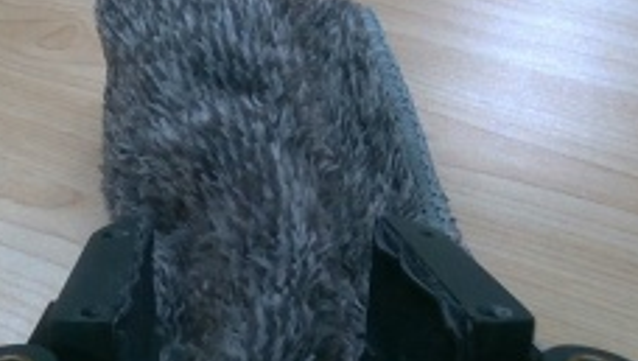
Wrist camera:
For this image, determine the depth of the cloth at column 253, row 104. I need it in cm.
about 9.5 cm

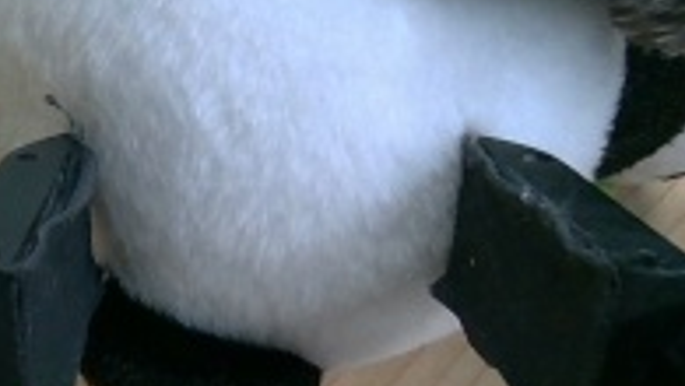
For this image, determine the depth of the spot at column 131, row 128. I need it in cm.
about 10.3 cm

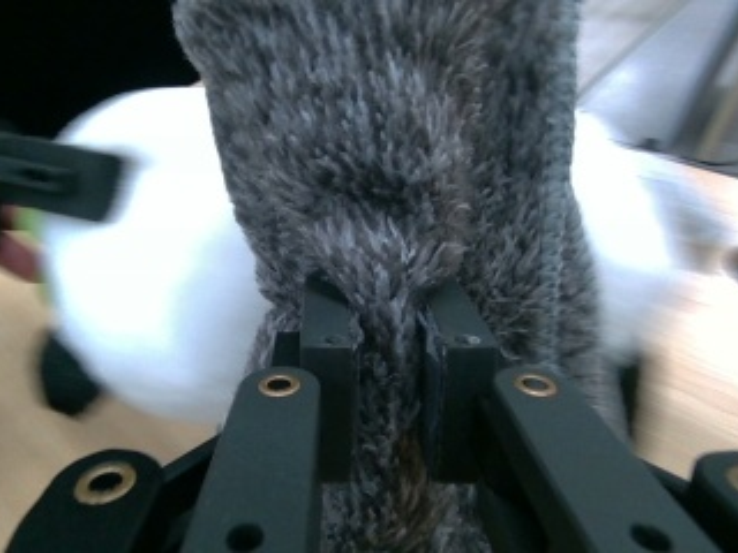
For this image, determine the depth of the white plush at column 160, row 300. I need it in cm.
about 13.1 cm

